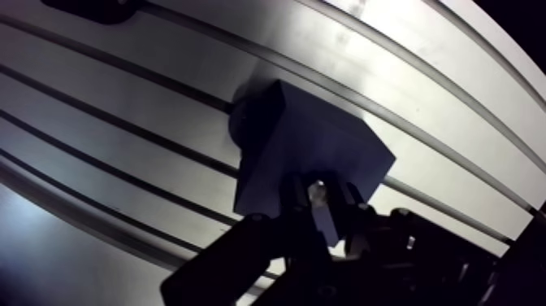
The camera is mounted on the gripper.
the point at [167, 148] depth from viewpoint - 25.6 cm.
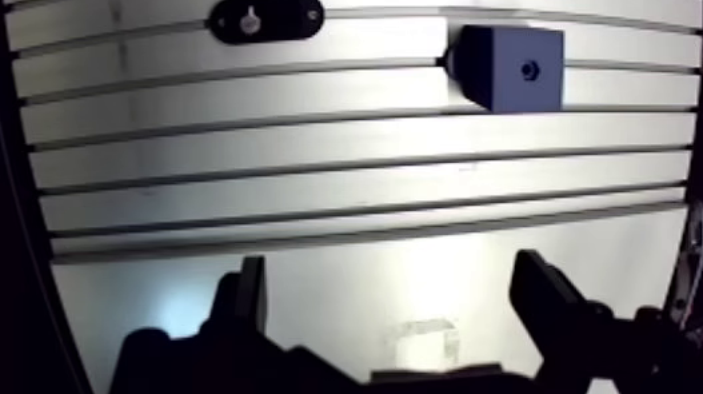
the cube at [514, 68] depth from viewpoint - 42.7 cm.
